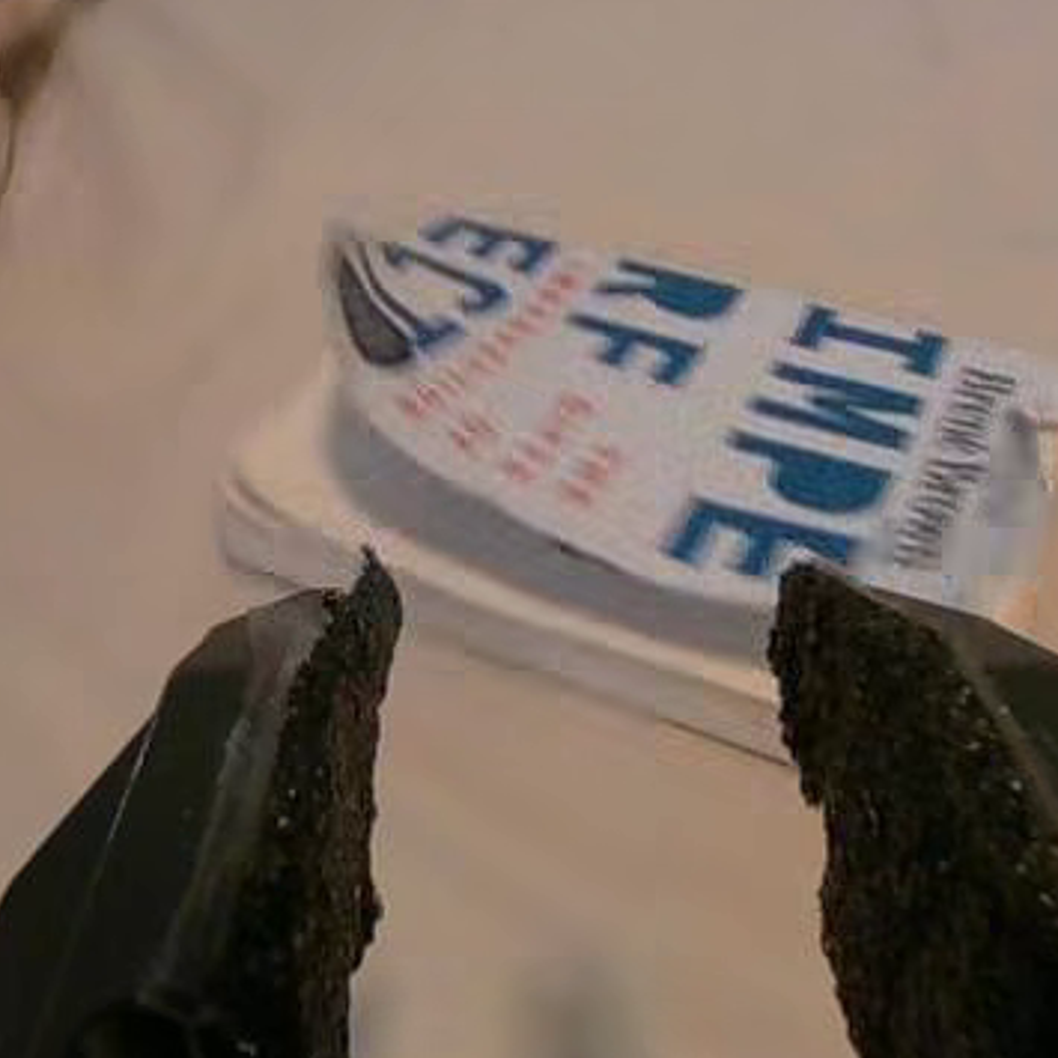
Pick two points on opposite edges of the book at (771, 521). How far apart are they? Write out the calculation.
Real size ≈ 20.4 cm
Endpoints: (291, 401), (1031, 586)
Size in pixels = √((1031 − 291)² + (586 − 401)²) = 763 px
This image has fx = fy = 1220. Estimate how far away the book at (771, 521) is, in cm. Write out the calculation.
Depth = focal length × real size ÷ size in pixels = 1220 × 20.4 ÷ 763 = 32.6 cm
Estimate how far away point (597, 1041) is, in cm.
22.2
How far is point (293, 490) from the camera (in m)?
0.331
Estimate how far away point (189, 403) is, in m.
0.381
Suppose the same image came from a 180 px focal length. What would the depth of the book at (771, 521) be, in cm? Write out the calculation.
Depth = focal length × real size ÷ size in pixels = 180 × 20.4 ÷ 763 = 4.8 cm
